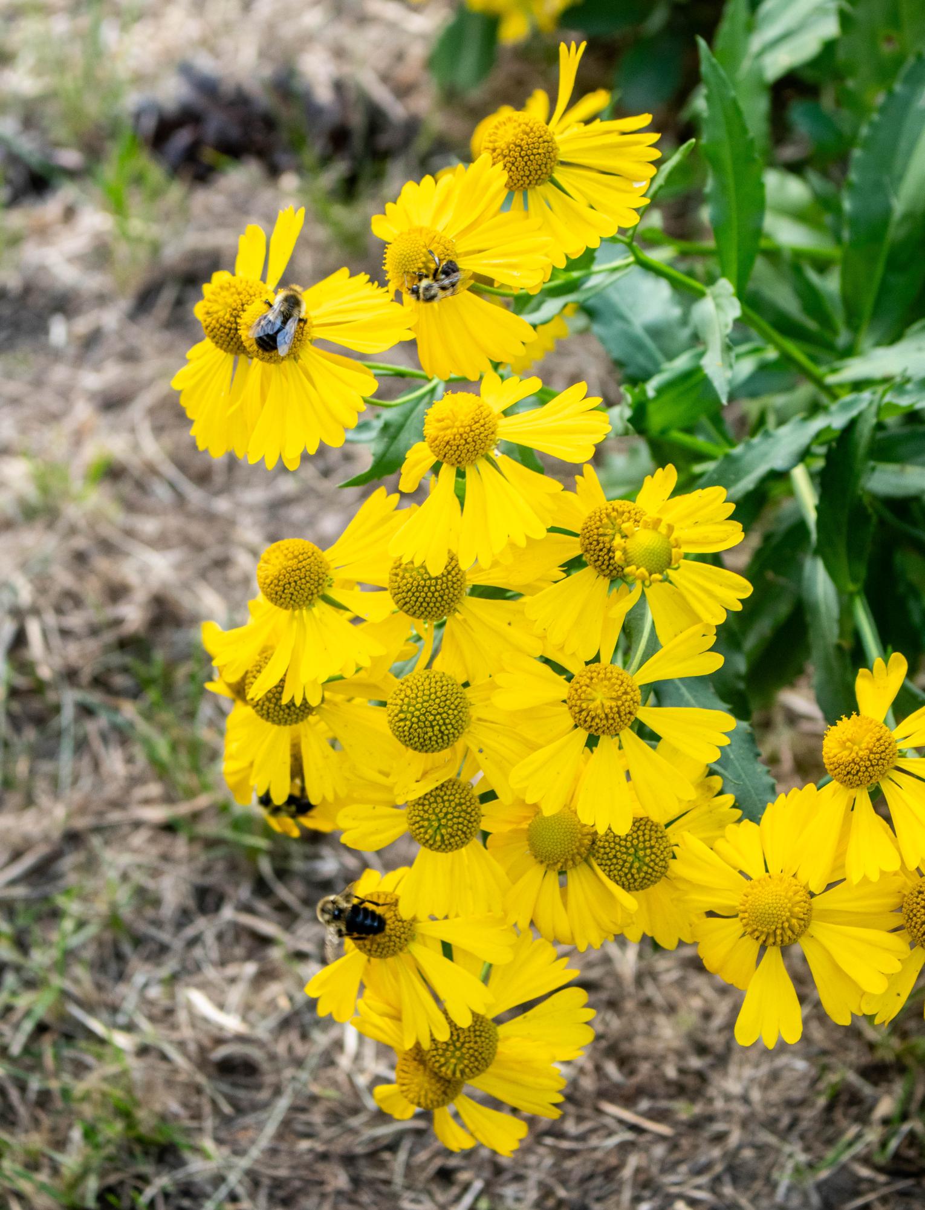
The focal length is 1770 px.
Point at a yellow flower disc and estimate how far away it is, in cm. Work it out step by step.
Location: (428, 710)
Opposite edges: (400, 743), (454, 678)
Span in the image = √((454 − 400)² + (743 − 678)²) = 85 px
Actual span ≈ 1.4 cm
Depth = focal length × actual span / span in the image = 1770 × 1.4 / 85 = 29.2 cm
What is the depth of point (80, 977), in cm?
44.2
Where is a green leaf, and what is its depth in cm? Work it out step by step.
Location: (731, 176)
Opposite edges: (700, 38), (741, 292)
Span in the image = √((741 − 700)² + (292 − 38)²) = 257 px
Actual span ≈ 5.0 cm
Depth = focal length × actual span / span in the image = 1770 × 5.0 / 257 = 34.4 cm
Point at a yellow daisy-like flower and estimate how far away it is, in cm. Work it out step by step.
Location: (786, 921)
Opposite edges: (694, 836), (858, 1010)
Span in the image = √((858 − 694)² + (1010 − 836)²) = 239 px
Actual span ≈ 3.8 cm
Depth = focal length × actual span / span in the image = 1770 × 3.8 / 239 = 28.1 cm
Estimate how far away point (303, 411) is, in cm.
29.2
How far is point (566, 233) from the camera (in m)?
0.291
